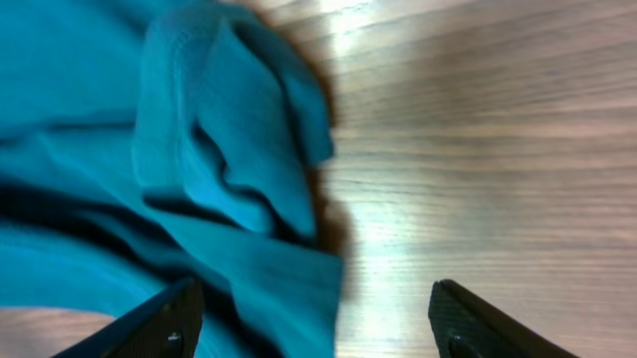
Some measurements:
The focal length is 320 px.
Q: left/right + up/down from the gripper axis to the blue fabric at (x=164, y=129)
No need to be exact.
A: Left 7 cm, up 3 cm.
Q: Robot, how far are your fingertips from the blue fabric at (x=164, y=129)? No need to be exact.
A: Approximately 10 cm.
